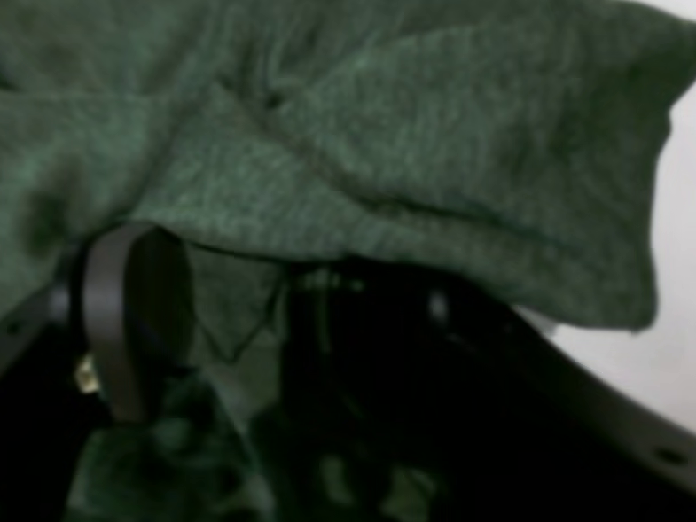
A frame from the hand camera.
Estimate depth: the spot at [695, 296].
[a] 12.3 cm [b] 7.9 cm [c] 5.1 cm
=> a
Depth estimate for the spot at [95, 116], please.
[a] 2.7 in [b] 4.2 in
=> b
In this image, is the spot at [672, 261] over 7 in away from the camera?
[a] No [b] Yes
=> a
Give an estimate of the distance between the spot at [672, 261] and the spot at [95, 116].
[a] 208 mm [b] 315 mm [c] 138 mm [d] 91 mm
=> c
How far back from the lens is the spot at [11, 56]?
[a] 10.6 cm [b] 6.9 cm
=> a
